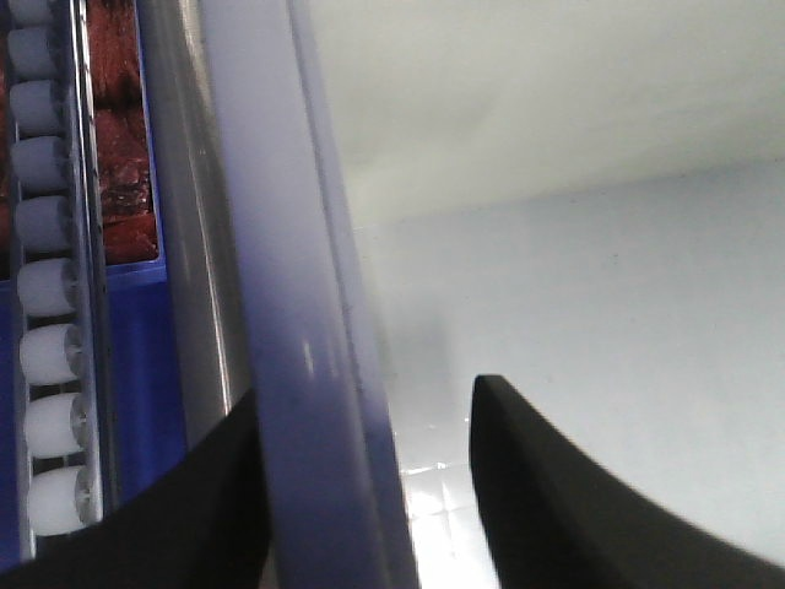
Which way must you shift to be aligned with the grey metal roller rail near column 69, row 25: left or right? left
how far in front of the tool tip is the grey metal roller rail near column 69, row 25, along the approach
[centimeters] 29.5
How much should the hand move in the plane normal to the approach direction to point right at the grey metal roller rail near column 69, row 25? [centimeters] left: 18.0, then up: 7.2
